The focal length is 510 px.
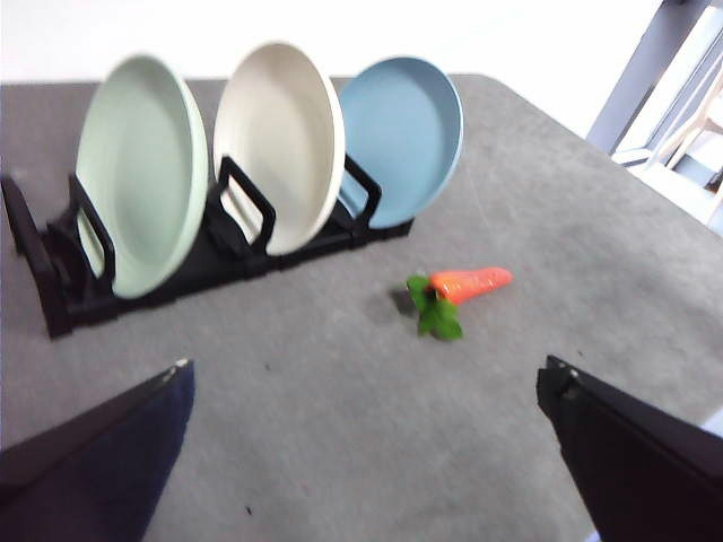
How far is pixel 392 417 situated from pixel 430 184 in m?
0.265

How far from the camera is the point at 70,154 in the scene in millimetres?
603

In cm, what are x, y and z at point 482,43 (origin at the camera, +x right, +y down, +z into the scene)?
(24.9, -50.3, 113.5)

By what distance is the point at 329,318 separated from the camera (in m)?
0.515

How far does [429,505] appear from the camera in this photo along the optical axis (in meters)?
0.401

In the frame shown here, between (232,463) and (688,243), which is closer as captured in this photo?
(232,463)

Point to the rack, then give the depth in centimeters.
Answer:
(226, 254), 53.1 centimeters

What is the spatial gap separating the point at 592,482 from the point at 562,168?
0.897m

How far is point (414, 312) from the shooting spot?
0.556 m

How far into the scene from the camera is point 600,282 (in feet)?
2.270

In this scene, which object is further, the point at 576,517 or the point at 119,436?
the point at 576,517

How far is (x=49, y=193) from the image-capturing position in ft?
1.802

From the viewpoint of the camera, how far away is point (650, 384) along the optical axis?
571mm

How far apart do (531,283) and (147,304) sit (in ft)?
1.463

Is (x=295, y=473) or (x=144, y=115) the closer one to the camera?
(x=295, y=473)

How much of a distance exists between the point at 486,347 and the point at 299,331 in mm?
200

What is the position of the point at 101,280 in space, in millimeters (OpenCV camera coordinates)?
(-236, 8, 452)

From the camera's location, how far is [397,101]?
62.2cm
